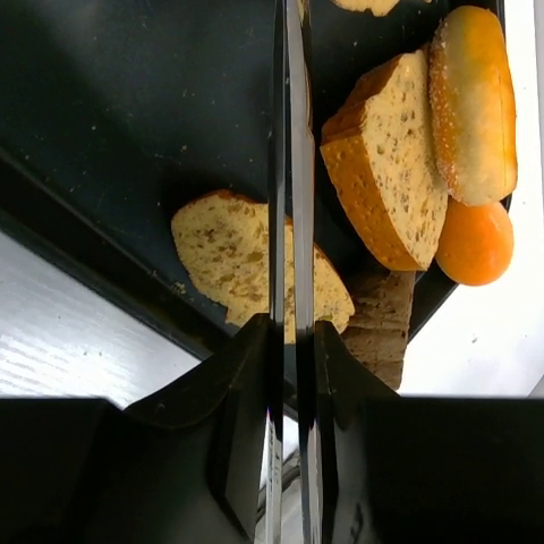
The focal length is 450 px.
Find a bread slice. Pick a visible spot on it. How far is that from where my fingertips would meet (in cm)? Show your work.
Where the fingertips would meet: at (291, 326), depth ≈ 14.9 cm
Bread slice: at (375, 147), depth ≈ 18.8 cm
Forward = object depth - fingertip depth = 18.8 - 14.9 = 3.9 cm
Right of the fingertips ≈ 3.4 cm
Down from the fingertips ≈ -7.1 cm
Straight-line distance = √(forward² + right² + down²) = √(3.9² + 3.4² + (-7.1)²) = 8.8 cm
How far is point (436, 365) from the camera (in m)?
0.49
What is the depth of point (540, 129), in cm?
38.5
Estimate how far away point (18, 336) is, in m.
0.17
